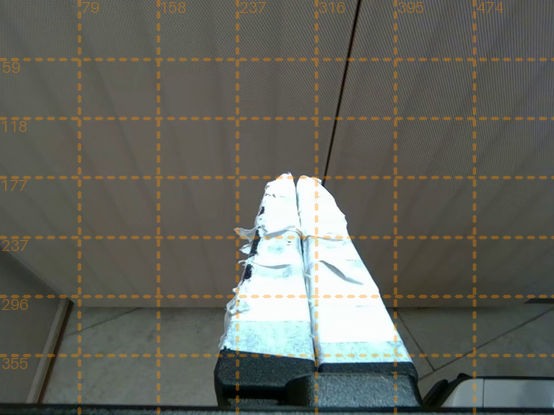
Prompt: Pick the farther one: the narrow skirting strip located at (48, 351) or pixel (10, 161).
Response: the narrow skirting strip located at (48, 351)

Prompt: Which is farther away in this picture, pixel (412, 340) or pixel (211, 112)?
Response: pixel (412, 340)

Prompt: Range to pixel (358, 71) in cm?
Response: 28.2 centimeters

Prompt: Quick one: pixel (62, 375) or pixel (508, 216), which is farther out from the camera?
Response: pixel (62, 375)

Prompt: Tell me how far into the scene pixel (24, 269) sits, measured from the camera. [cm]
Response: 61.5 centimeters

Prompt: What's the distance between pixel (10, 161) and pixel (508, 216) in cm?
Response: 55.0 centimeters

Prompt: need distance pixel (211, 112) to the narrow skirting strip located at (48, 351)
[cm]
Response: 61.4 centimeters

